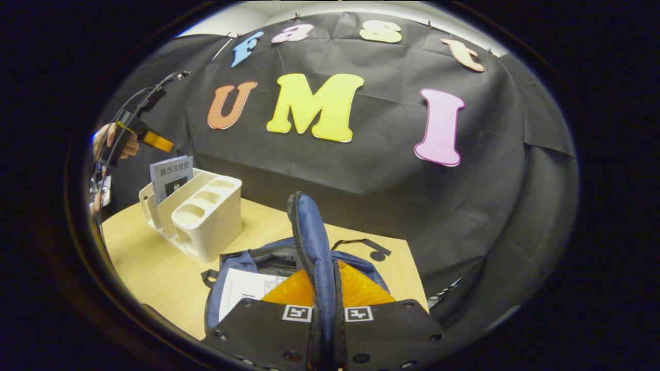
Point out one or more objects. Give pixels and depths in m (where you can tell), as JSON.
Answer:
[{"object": "bookshelf", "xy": [206, 216], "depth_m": 0.307}, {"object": "wooden table", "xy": [149, 263]}, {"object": "black strap", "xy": [375, 246], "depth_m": 0.566}, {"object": "white printed book", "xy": [247, 291], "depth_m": 0.263}, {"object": "schoolbag", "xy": [234, 260], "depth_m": 0.344}]

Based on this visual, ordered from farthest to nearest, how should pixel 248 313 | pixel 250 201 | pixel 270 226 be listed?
pixel 250 201 > pixel 270 226 > pixel 248 313

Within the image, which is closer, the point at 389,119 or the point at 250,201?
the point at 389,119

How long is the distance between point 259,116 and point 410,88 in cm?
59.6

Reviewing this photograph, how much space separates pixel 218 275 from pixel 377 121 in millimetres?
660

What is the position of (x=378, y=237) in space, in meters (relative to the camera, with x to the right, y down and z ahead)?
(0.201, 0.159, 0.625)

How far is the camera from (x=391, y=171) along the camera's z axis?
0.521m

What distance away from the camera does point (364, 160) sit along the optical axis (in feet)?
1.773

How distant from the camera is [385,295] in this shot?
0.083 m

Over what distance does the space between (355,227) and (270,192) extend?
0.385m

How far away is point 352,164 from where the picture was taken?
1.825 feet

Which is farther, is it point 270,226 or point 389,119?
point 270,226

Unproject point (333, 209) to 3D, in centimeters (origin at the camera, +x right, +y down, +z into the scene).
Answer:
(2.4, 3.8, 63.8)

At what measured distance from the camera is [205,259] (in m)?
0.330

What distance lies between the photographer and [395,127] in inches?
18.49

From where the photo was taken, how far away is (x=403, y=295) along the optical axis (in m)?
0.357

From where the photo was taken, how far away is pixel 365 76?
441 millimetres

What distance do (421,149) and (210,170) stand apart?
0.970 meters
